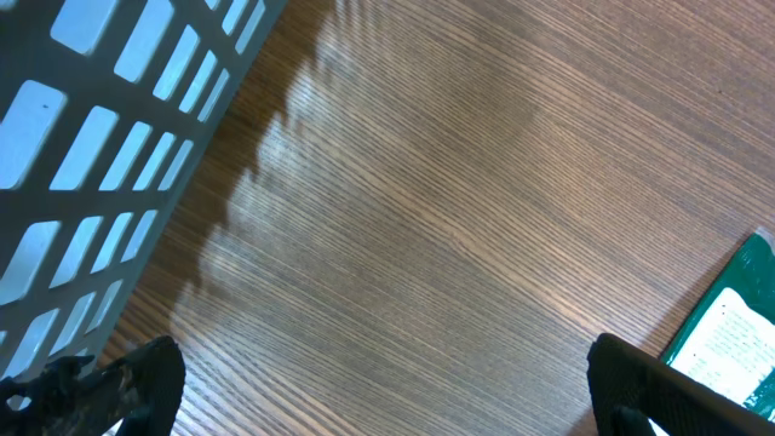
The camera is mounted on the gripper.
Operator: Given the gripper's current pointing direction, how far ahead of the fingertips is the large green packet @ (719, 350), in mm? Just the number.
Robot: 112
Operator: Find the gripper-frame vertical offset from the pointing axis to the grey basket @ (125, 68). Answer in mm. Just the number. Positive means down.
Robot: -60
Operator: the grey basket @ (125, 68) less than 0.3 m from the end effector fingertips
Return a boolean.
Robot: true
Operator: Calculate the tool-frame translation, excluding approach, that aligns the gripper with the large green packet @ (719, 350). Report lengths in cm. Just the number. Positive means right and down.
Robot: (20.9, 10.9)
